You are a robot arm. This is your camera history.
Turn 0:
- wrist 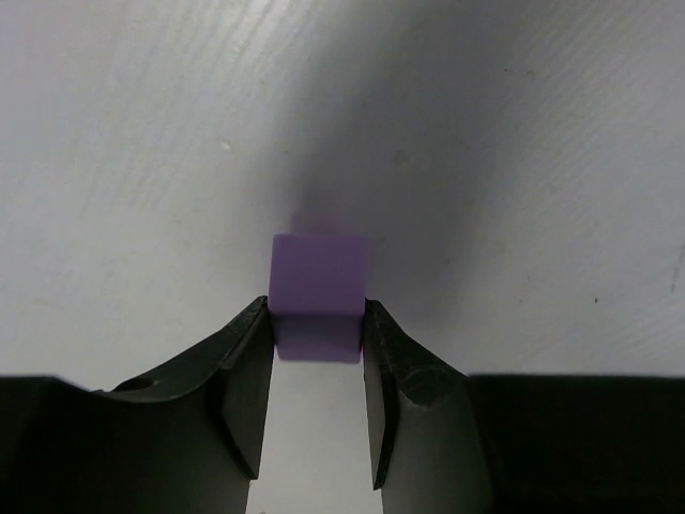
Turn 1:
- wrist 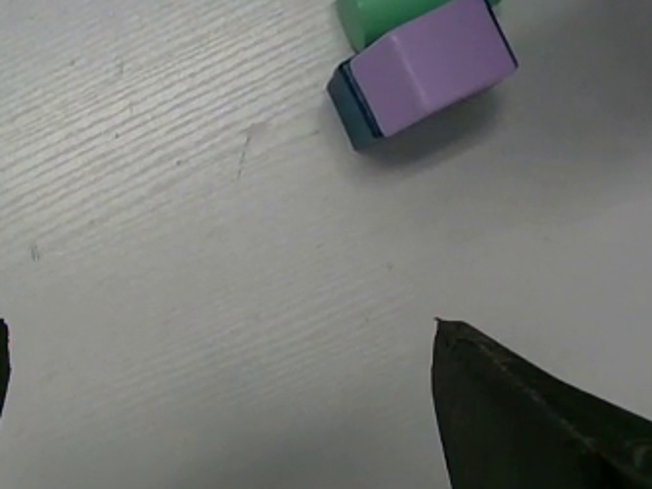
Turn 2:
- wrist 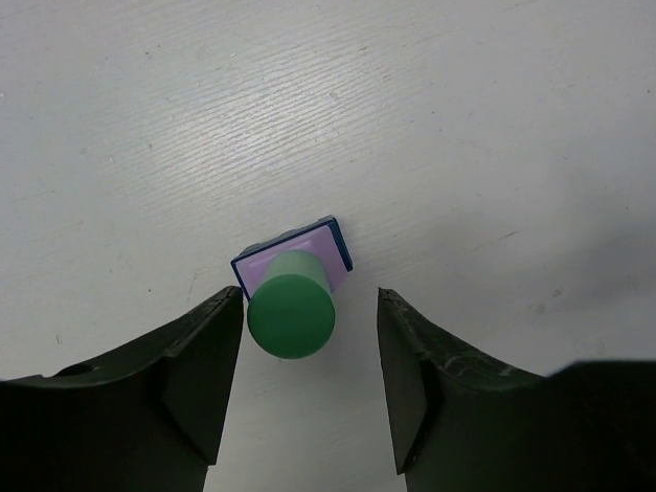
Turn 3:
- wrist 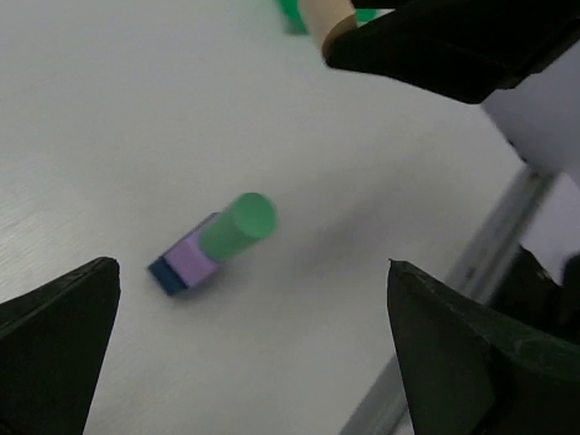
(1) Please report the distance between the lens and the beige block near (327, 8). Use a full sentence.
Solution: The beige block near (327, 8) is at a depth of 197 mm.
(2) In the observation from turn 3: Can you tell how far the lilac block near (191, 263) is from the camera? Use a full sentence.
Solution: Relative to the camera, the lilac block near (191, 263) sits at a depth of 332 mm.
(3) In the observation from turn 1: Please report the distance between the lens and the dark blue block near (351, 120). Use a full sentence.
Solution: The z-distance from the camera to the dark blue block near (351, 120) is 297 mm.
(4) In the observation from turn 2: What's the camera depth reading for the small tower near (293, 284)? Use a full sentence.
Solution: Seen from the camera, the small tower near (293, 284) lies at a depth of 135 mm.
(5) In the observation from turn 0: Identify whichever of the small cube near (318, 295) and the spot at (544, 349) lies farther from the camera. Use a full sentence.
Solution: Of the pair the small cube near (318, 295) and the spot at (544, 349), the one farther out is the spot at (544, 349).
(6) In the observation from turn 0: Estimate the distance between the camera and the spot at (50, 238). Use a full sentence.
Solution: The image puts the spot at (50, 238) at a depth of 164 mm.
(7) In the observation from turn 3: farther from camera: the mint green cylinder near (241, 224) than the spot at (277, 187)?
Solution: No.
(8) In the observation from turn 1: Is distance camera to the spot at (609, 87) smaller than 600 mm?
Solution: Yes.
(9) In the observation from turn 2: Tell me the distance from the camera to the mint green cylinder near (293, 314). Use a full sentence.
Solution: The estimated depth of the mint green cylinder near (293, 314) from the camera is 135 mm.
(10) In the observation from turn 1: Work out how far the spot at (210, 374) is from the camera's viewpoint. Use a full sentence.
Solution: Measured from the camera, the spot at (210, 374) is 309 mm away.
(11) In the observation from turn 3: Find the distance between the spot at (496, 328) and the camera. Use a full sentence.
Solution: From the lens, the spot at (496, 328) is about 92 mm away.
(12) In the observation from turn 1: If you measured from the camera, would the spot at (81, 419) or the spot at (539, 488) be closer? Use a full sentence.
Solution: When the spot at (81, 419) and the spot at (539, 488) are compared by distance to the camera, the closer is the spot at (539, 488).
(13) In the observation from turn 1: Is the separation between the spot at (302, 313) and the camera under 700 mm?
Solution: Yes.
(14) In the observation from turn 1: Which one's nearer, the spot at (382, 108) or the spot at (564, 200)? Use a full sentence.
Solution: Of the spot at (382, 108) and the spot at (564, 200), the camera is closer to the spot at (382, 108).
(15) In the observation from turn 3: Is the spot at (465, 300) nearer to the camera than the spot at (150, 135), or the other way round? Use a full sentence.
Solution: Between the spot at (465, 300) and the spot at (150, 135), the nearer to the camera turns out to be the spot at (465, 300).
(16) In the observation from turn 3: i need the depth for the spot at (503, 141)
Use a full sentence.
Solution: The spot at (503, 141) lies at roughly 683 mm from the camera.
